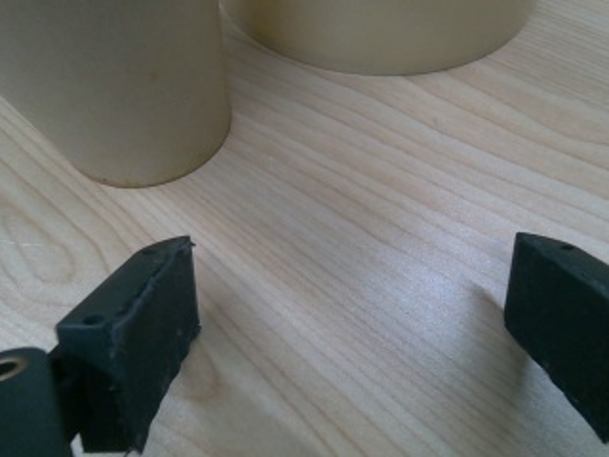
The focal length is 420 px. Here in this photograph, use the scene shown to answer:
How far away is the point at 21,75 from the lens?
8.4 centimetres

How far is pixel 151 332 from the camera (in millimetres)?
67

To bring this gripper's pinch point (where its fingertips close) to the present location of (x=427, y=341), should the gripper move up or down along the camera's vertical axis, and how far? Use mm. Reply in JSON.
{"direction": "down", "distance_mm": 21}

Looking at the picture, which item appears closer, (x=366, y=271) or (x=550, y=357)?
(x=550, y=357)

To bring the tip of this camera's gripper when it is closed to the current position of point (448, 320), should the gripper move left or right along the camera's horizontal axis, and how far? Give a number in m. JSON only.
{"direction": "right", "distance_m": 0.023}

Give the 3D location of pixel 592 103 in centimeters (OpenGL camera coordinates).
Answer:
(9.8, 4.2, -13.6)

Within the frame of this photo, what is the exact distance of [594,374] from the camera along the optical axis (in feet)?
0.209

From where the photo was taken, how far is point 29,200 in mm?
122

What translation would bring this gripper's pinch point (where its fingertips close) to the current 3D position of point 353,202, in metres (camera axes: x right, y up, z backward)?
(0.002, 0.014, -0.008)

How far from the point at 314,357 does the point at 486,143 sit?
85 mm

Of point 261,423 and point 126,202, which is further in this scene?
point 126,202

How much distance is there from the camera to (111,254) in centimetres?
11.3

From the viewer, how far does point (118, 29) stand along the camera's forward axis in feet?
0.262

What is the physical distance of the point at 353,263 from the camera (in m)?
0.110

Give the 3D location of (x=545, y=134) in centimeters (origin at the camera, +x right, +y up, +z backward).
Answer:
(7.8, 3.0, -13.0)

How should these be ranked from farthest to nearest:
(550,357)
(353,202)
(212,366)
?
1. (353,202)
2. (212,366)
3. (550,357)

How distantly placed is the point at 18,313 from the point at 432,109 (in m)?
0.133

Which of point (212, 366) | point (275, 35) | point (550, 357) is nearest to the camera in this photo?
point (550, 357)

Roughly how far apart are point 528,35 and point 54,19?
157 mm

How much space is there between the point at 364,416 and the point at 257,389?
0.081ft

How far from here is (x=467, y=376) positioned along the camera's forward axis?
95 mm

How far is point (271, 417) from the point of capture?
92 mm

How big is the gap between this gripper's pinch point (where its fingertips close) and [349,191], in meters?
0.020

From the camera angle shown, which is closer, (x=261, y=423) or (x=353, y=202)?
(x=261, y=423)

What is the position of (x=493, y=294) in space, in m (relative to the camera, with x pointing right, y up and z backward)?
(0.049, -0.017, -0.105)

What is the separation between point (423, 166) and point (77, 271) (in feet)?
0.334
